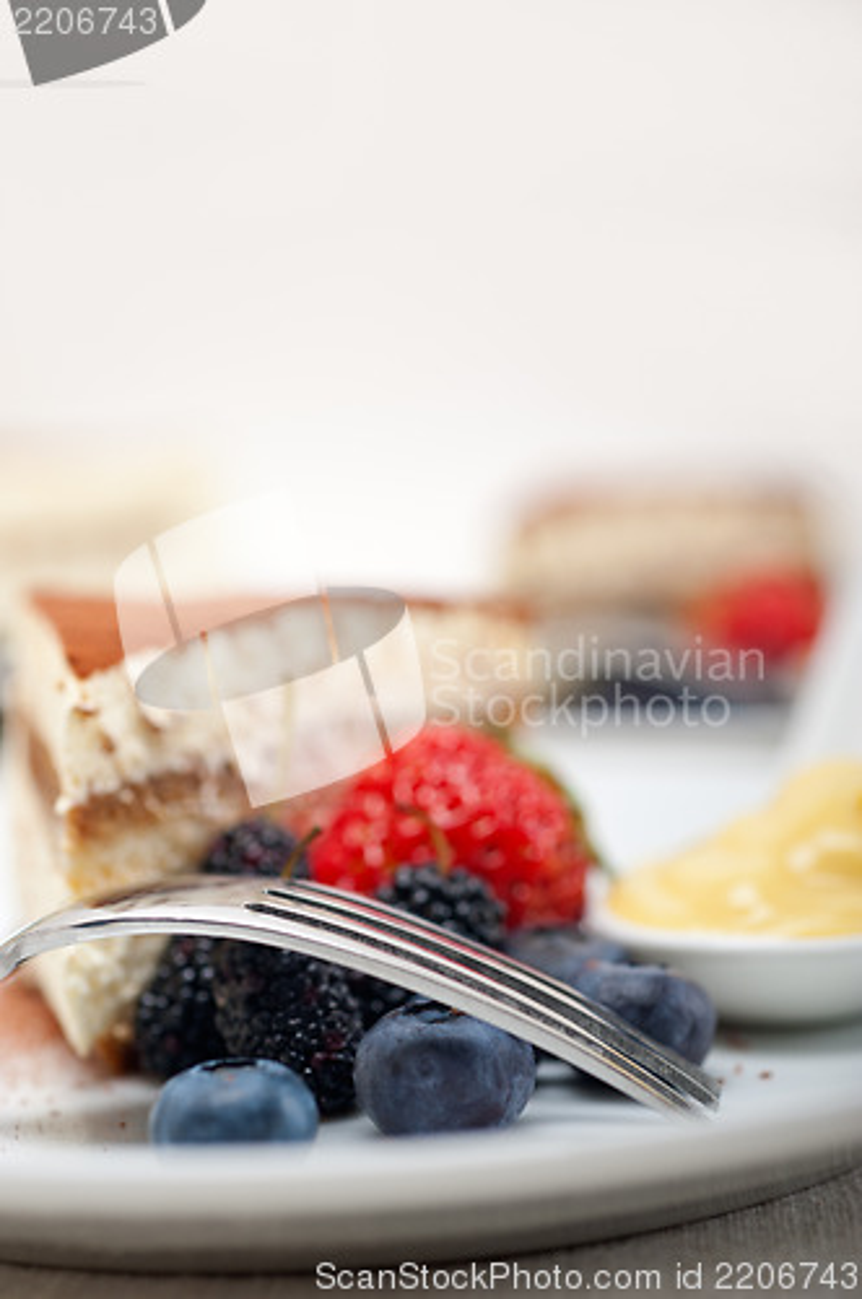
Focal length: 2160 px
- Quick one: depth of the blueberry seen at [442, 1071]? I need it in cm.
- 19.0 cm
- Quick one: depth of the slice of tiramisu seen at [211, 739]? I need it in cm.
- 23.2 cm
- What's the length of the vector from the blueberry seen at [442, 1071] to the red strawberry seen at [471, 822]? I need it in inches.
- 2.1 in
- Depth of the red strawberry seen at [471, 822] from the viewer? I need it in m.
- 0.241 m
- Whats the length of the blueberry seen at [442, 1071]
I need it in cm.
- 1.6 cm
